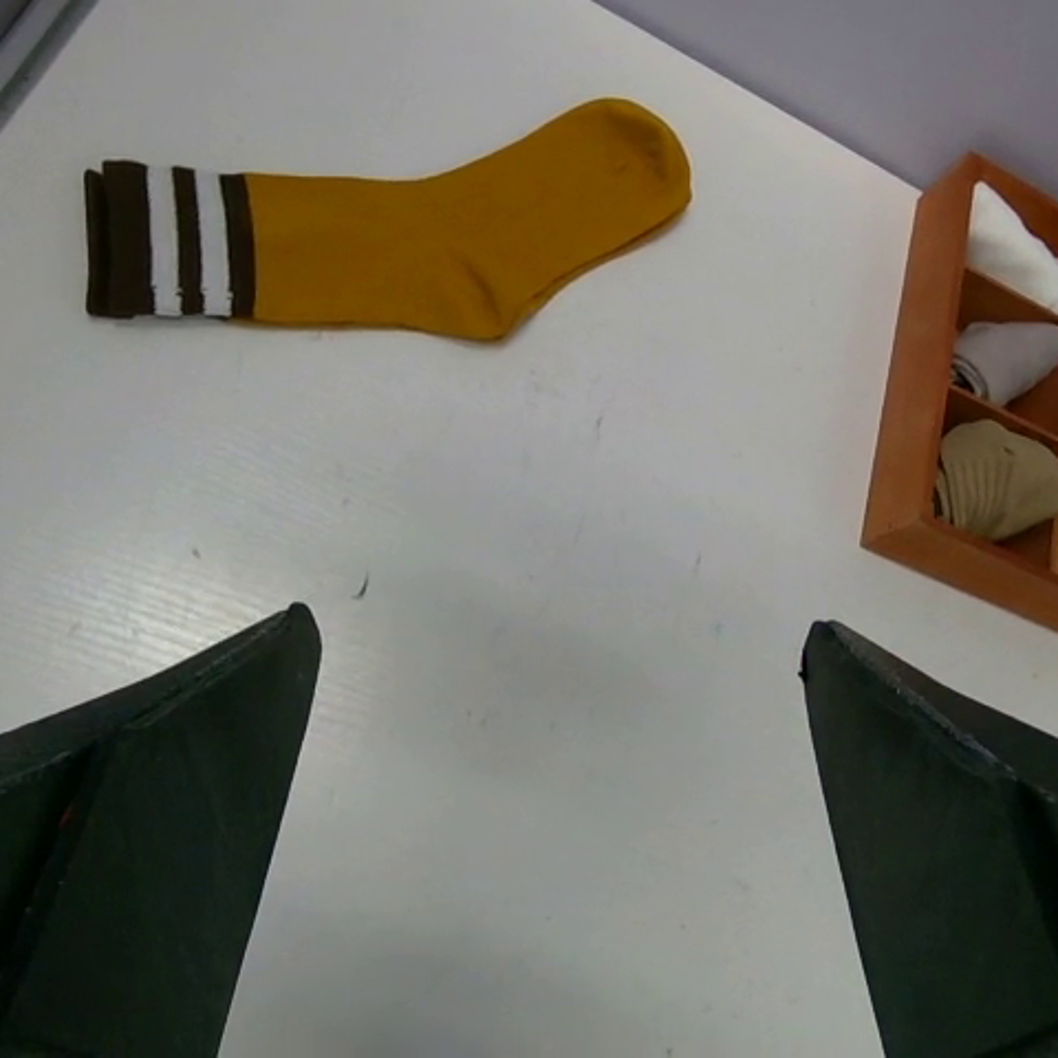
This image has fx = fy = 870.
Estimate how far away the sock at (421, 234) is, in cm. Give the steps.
Real size ≈ 30.0 cm
Edges: (91, 276), (686, 201)
Size in pixels = √((686 − 91)² + (276 − 201)²) = 600 px
Depth = focal length × real size / size in pixels = 870 × 30.0 / 600 = 43.5 cm
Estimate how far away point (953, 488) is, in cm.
45.0
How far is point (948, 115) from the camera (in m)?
0.528
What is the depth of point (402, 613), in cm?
38.3
